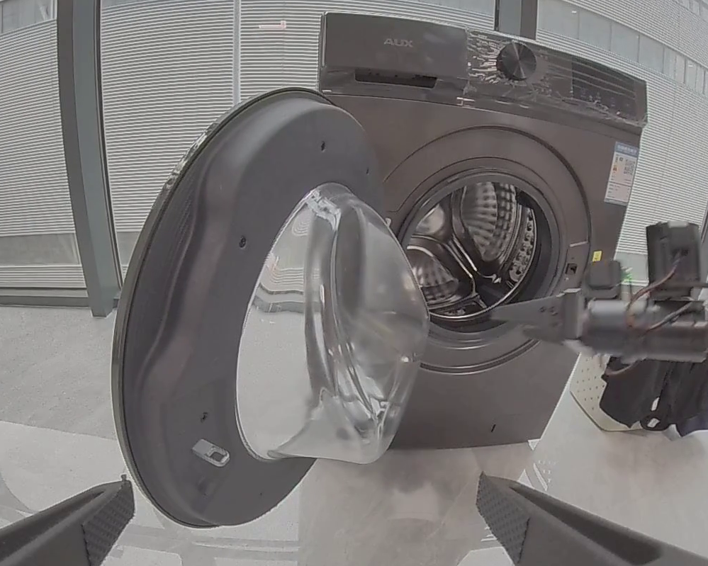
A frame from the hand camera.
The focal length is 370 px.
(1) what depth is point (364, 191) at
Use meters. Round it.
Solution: about 0.43 meters
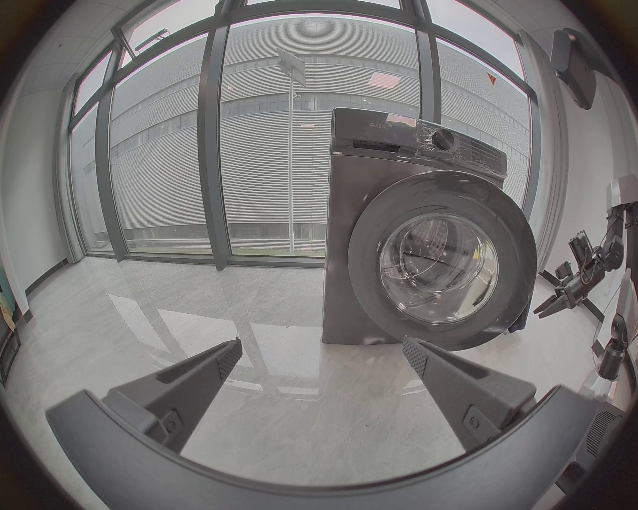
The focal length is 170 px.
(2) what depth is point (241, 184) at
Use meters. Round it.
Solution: about 1.12 meters
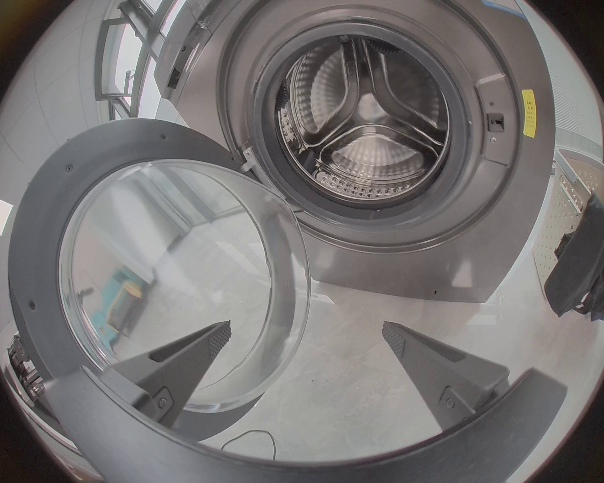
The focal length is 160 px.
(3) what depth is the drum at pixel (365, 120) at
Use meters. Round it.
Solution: about 0.38 meters
